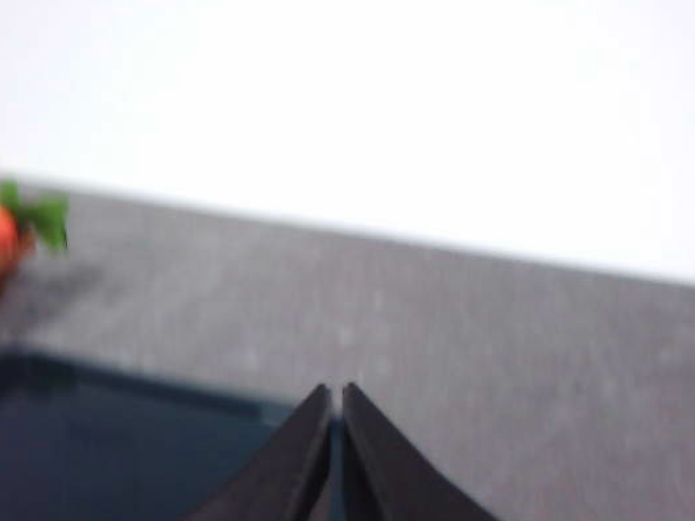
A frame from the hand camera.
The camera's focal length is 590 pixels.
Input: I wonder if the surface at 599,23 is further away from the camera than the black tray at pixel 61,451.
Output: yes
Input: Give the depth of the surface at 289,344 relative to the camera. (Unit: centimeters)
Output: The camera is 48.5 centimeters from the surface at 289,344.
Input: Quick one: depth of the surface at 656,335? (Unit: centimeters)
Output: The depth is 57.3 centimeters.
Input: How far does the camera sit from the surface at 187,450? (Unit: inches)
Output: That's 13.9 inches.
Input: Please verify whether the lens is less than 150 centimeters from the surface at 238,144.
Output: yes
